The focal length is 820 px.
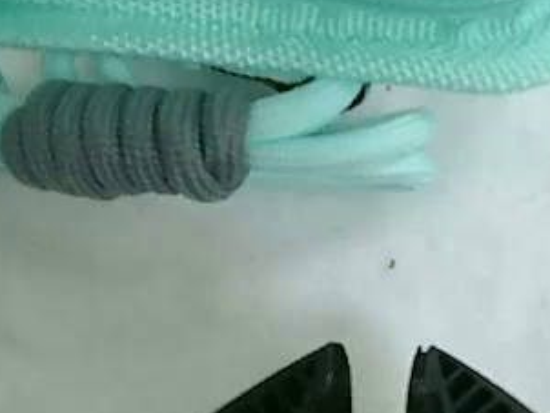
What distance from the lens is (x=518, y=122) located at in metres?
0.173

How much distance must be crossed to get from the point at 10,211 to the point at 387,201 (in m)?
0.079

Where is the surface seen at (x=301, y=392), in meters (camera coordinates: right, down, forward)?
(0.004, 0.029, 0.129)

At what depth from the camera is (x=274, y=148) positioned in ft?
0.491

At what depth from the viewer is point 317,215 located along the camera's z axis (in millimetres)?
176

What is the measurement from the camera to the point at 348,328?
17.1cm

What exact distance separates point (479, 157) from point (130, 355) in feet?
0.278

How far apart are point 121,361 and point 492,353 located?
0.254ft

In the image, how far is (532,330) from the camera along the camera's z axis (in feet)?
0.544

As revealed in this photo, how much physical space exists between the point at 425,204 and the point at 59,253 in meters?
0.077

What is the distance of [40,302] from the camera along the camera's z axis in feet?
0.593

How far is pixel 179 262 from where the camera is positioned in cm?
17.8

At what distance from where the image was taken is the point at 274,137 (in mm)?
149

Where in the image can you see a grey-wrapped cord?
(126, 141)

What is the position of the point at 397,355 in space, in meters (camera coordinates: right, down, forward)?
(0.025, 0.031, 0.168)
